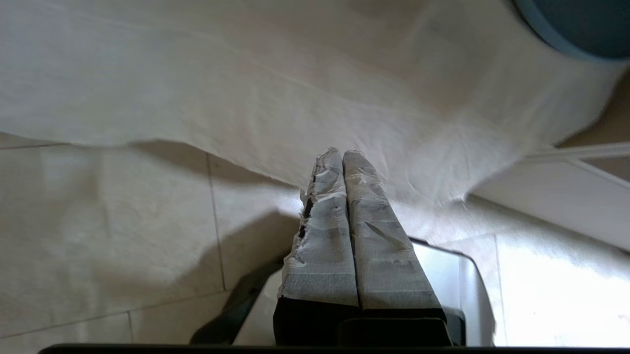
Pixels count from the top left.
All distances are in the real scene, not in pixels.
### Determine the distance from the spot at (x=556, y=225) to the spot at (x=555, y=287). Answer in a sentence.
The estimated distance from the spot at (x=555, y=287) to the spot at (x=556, y=225) is 194mm.

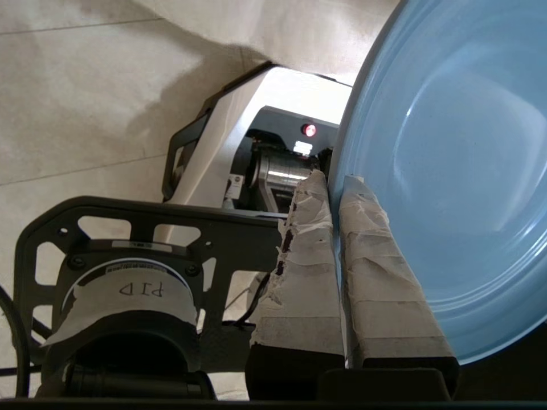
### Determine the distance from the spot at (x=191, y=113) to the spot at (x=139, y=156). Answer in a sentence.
The estimated distance from the spot at (x=139, y=156) to the spot at (x=191, y=113) is 185mm.

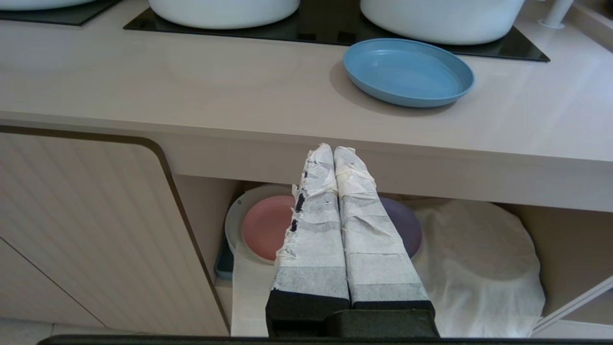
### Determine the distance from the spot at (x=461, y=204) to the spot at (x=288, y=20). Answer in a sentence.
The estimated distance from the spot at (x=288, y=20) to the spot at (x=461, y=204) is 633mm.

